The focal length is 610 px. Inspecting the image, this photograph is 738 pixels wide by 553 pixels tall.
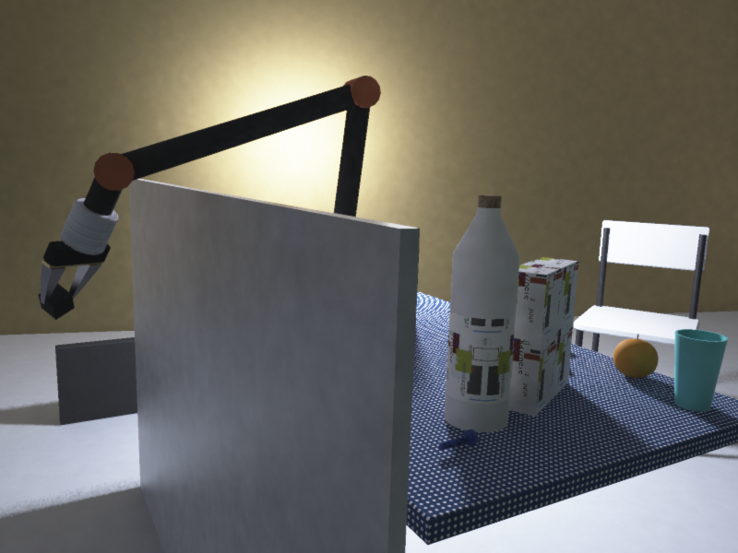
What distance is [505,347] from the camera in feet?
2.626

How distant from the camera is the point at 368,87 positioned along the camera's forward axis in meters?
1.178

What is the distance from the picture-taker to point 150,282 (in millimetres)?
1602

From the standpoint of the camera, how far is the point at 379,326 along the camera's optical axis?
562 mm

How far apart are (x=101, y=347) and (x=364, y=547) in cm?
214.0

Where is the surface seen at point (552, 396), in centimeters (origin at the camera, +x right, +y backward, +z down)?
(28.1, -93.7, 18.5)

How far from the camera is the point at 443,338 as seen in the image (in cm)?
126.0

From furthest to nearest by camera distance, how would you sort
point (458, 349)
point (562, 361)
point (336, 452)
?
point (562, 361), point (458, 349), point (336, 452)

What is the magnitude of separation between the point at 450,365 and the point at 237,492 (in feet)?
1.446

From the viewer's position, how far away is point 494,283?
2.551 ft

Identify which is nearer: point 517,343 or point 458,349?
point 458,349

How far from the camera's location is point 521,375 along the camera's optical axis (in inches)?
34.34

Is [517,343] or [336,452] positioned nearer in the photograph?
[336,452]

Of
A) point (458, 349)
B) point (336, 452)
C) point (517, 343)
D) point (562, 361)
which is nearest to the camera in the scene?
point (336, 452)

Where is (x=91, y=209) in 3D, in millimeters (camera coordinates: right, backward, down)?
(-449, -989, -108)

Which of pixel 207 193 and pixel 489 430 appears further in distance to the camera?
pixel 207 193

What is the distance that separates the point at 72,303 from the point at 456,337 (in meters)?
0.686

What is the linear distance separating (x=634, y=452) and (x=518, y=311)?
23.1cm

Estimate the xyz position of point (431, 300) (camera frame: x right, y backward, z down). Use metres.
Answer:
(0.165, -1.620, 0.065)

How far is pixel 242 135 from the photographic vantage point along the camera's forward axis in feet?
3.523

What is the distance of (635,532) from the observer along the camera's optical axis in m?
1.829

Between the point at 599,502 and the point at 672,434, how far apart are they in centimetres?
132.0

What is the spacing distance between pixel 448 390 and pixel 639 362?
15.32 inches
